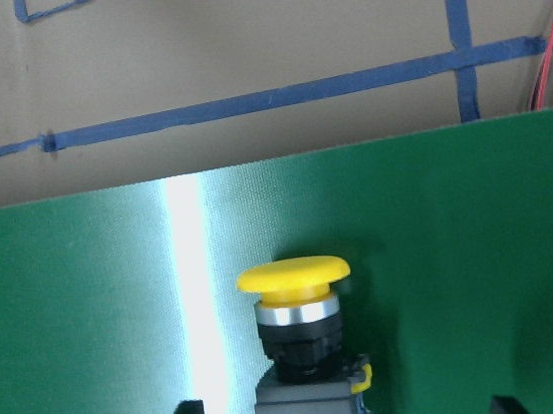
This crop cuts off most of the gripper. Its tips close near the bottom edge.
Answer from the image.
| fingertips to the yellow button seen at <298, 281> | 1.9 in. |
